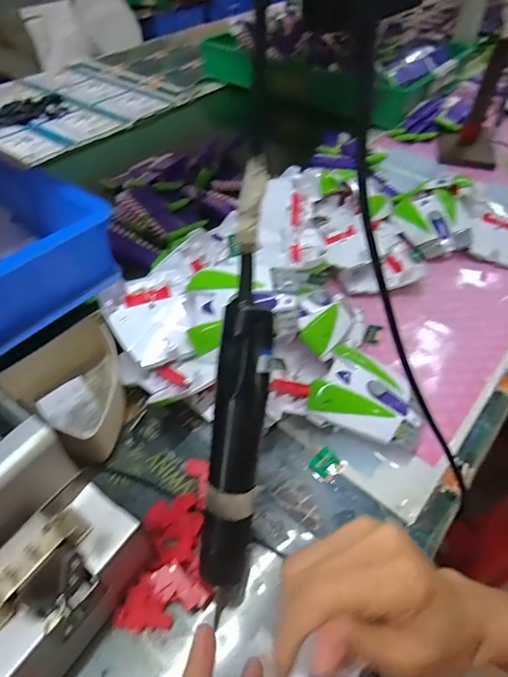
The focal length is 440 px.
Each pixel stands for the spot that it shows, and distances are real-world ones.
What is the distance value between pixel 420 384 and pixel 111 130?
0.793 m

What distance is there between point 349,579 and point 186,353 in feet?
0.946

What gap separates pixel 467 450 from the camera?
422 mm

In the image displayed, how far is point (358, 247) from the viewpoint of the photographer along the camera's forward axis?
57.1cm

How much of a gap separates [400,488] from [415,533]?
3.9cm

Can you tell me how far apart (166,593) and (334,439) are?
196 millimetres

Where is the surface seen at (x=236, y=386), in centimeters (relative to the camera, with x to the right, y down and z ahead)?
(-1.2, 3.3, 29.6)

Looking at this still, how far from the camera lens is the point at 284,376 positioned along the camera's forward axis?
0.422 metres

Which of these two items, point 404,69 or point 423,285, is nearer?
point 423,285

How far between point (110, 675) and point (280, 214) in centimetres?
54.6

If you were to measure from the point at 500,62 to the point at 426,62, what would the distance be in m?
0.216

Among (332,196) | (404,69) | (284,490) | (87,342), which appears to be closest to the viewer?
(284,490)

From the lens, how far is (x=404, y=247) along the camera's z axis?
1.994 feet

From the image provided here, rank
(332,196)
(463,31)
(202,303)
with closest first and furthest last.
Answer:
(202,303) → (332,196) → (463,31)

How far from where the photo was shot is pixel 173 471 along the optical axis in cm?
40.4

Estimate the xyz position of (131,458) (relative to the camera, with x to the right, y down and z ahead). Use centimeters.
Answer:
(-11.5, 11.3, 41.1)

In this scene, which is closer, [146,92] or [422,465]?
[422,465]

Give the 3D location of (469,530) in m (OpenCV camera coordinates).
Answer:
(0.458, 0.407, 0.925)

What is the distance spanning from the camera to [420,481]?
1.315 ft

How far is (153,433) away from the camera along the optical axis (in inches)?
17.00

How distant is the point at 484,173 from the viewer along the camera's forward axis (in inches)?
30.35

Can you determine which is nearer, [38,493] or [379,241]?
[38,493]

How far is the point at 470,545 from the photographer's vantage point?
3.041 feet
